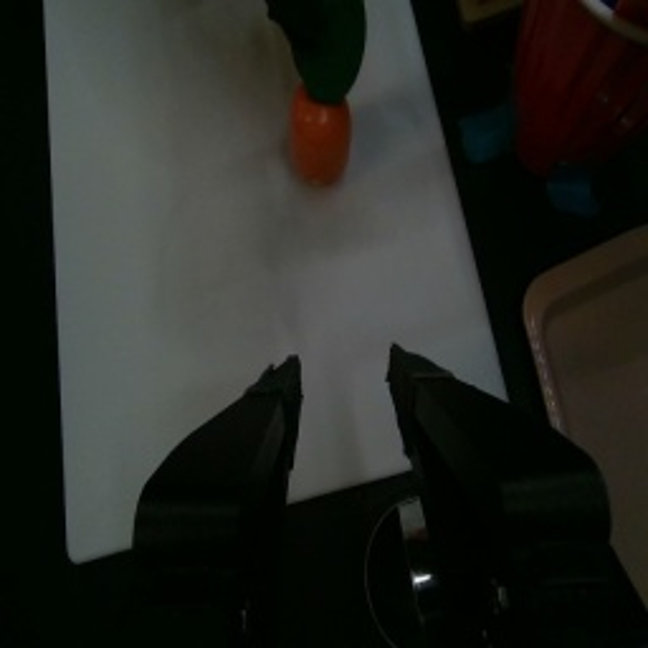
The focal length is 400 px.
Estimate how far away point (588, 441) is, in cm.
23.5
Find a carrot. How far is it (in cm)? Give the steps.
Location: (315, 132)
Edges: (289, 135), (350, 135)
Apparent size = 350 - 289 = 61 px
Real size ~ 3.7 cm
Depth = focal length * real size / apparent size = 400 * 3.7 / 61 = 24.3 cm
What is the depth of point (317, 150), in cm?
23.8
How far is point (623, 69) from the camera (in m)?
0.173
